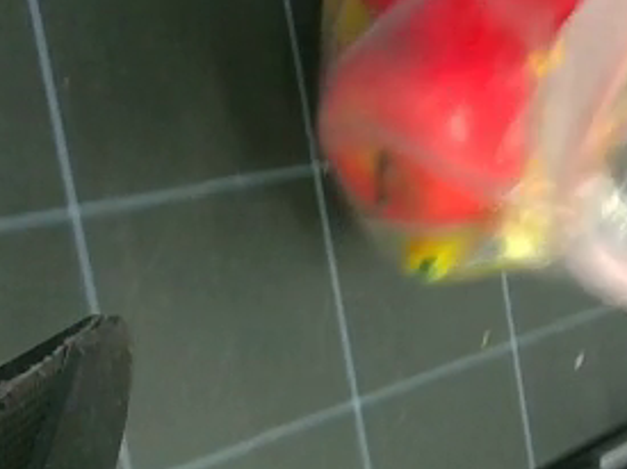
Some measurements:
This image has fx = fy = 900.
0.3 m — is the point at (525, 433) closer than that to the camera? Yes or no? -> no
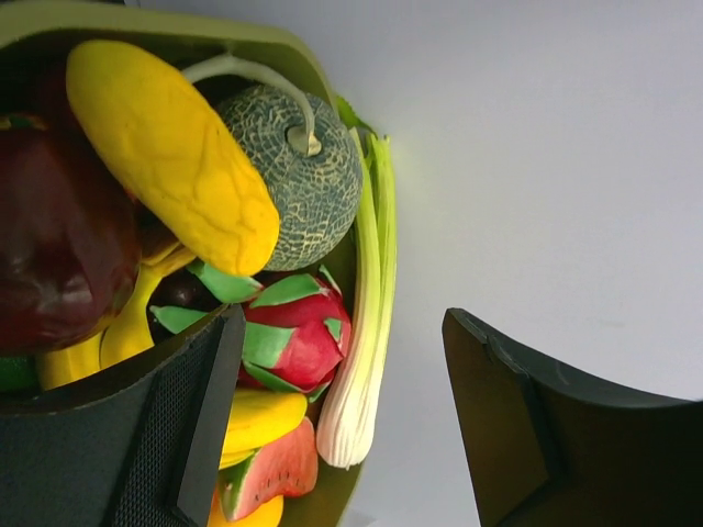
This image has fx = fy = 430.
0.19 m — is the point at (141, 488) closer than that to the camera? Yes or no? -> yes
